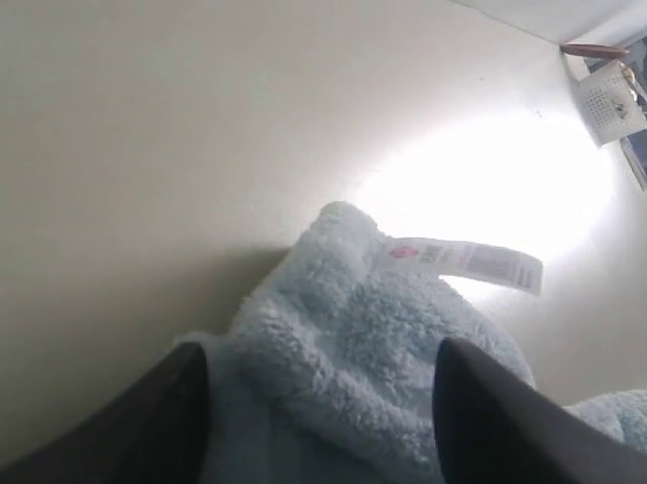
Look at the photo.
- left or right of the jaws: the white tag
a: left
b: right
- b
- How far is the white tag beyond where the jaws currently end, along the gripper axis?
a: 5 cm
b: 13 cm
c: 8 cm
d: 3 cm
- a
